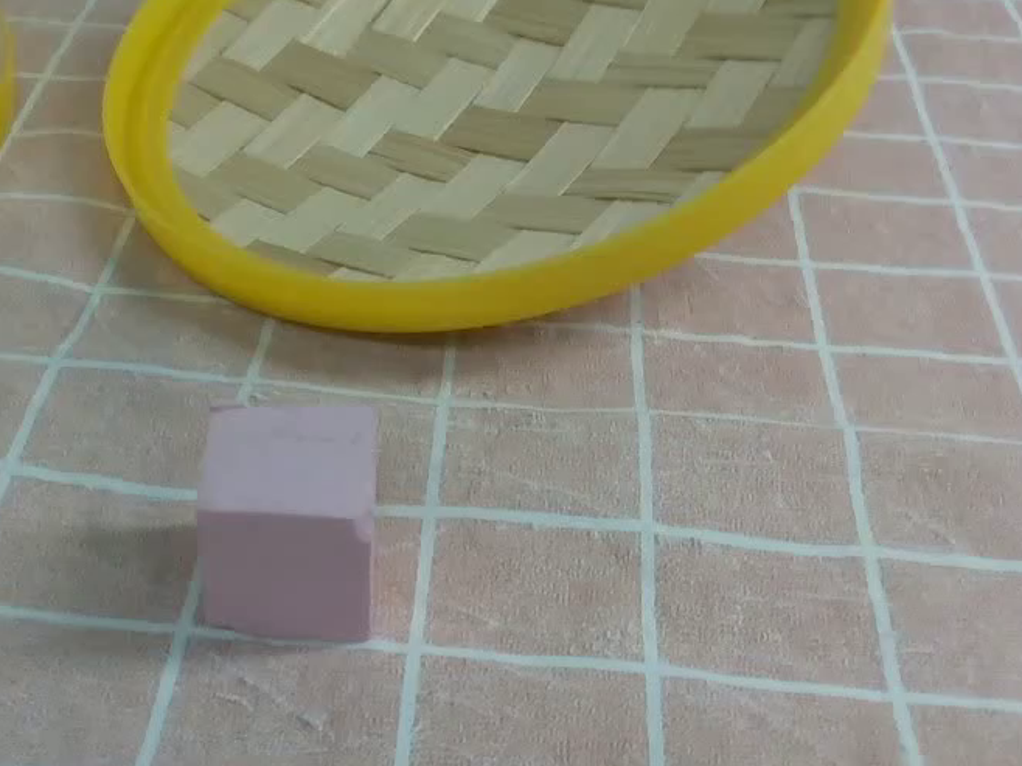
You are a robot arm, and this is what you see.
Input: How much jaw opening does the small pink cube at column 288, row 465 require? I need it in cm.
Output: approximately 3.3 centimeters
Input: please estimate depth for the small pink cube at column 288, row 465
I need it in cm.
Output: approximately 27.4 centimeters
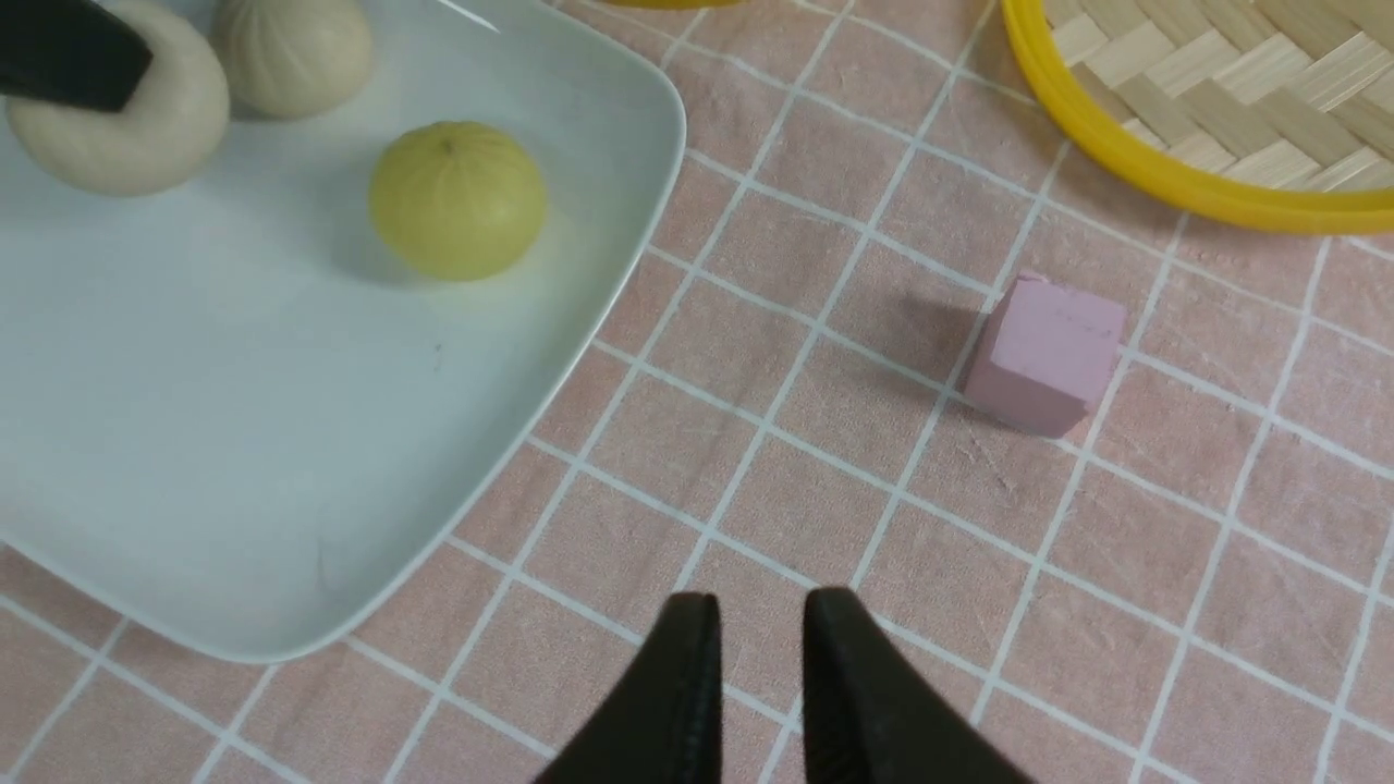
Input: please estimate depth for the small pink cube at column 1048, row 350
I need it in cm.
Output: approximately 29.9 centimeters
